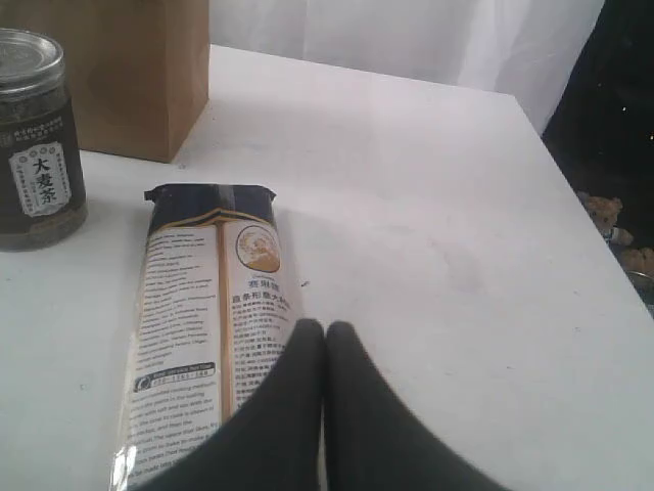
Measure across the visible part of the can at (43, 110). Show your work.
Real size: about 13.5 cm
Edge pixels: (43, 36), (43, 247)
Size in pixels = 247 - 36 = 211 px
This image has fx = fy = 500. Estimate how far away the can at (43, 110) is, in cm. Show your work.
Depth = focal length * real size / size in pixels = 500 * 13.5 / 211 = 32.0 cm
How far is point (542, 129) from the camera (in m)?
0.834
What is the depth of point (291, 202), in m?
0.431
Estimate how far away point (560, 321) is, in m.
0.364
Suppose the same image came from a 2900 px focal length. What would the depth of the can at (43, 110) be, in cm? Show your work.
Depth = focal length * real size / size in pixels = 2900 * 13.5 / 211 = 185.5 cm
